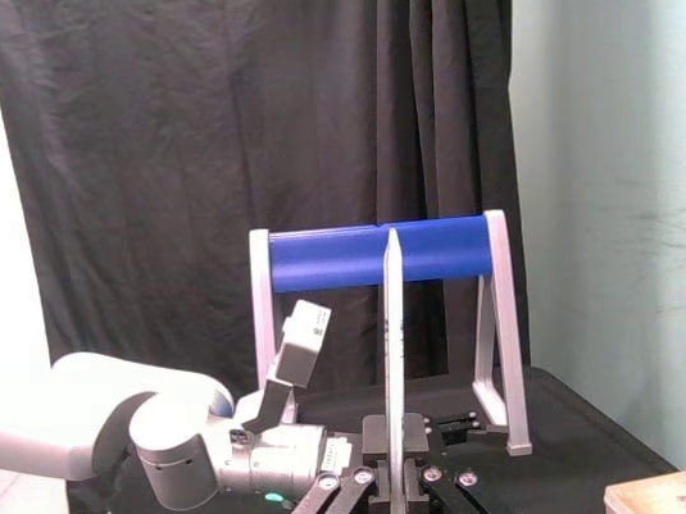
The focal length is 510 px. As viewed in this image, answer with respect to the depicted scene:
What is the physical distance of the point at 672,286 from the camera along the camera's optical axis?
0.851 meters

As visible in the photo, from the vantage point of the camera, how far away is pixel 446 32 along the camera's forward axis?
877mm

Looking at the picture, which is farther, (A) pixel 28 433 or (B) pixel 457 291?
(B) pixel 457 291

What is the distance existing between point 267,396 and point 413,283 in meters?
0.796

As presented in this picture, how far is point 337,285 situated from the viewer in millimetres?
581

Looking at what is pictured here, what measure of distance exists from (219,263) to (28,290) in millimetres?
583

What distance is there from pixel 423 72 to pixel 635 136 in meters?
0.409

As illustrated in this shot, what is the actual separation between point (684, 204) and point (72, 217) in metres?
1.444

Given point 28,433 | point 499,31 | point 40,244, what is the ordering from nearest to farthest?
point 28,433
point 499,31
point 40,244

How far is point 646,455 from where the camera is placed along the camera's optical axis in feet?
1.797

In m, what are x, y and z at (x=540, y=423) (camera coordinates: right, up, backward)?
(0.253, -0.213, -0.637)

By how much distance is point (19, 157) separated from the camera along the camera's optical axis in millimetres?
1400

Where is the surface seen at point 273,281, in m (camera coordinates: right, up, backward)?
(-0.078, -0.028, -0.579)

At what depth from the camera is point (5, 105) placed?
1.383 m

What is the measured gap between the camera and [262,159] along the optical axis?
1265 millimetres

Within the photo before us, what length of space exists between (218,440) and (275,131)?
3.176 ft

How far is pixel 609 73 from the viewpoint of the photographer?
939 mm

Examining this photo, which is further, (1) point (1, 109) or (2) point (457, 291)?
(1) point (1, 109)

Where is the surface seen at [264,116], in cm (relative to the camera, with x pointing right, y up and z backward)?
(-19.2, 34.8, -124.5)

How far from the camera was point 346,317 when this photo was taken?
1209 millimetres

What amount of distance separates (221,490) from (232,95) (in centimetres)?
104.8

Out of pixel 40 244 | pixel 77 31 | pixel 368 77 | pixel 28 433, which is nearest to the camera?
pixel 28 433

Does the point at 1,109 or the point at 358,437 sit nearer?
the point at 358,437
